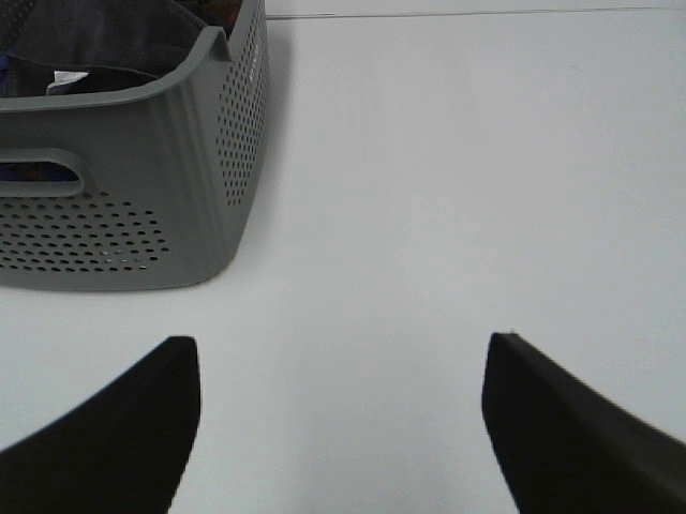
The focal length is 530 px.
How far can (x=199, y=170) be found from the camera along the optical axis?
0.346 metres

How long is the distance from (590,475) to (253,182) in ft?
1.442

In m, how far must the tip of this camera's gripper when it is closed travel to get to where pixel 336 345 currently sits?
0.280

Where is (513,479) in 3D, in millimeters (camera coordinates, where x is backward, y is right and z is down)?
(-106, 34, 49)

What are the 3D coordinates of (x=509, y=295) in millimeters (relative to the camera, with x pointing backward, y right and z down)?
(-424, 135, 49)

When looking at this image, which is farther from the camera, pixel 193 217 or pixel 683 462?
pixel 193 217

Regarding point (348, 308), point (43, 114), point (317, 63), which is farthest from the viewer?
point (317, 63)

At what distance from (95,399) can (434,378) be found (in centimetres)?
31.9

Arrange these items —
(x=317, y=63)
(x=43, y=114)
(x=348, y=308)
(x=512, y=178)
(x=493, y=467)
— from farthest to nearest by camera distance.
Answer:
(x=317, y=63) > (x=512, y=178) > (x=348, y=308) > (x=493, y=467) > (x=43, y=114)

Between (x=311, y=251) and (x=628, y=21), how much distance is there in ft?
1.795

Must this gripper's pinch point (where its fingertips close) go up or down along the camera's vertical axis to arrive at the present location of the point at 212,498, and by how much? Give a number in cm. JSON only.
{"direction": "down", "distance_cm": 13.2}

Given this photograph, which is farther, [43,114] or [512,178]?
[512,178]

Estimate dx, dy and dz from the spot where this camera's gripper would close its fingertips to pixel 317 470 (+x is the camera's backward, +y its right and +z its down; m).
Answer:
(-0.219, -0.015, 0.120)

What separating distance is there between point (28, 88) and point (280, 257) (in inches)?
9.34

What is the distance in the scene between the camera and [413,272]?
1.434ft

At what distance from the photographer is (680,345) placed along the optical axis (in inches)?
15.66

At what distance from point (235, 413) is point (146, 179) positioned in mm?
168

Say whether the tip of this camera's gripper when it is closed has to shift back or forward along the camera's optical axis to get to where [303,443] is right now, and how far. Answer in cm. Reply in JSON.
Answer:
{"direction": "forward", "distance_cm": 23.0}

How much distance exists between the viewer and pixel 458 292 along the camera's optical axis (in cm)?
42.5

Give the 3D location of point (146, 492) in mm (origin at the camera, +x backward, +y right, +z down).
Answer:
(-91, -33, 44)

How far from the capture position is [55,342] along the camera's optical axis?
0.397 metres

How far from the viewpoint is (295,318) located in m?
0.410

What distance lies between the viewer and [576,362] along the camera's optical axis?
0.388 metres

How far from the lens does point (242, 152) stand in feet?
1.441

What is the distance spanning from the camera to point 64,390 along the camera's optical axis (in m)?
0.374

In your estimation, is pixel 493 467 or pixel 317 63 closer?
pixel 493 467

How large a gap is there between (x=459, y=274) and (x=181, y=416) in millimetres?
354
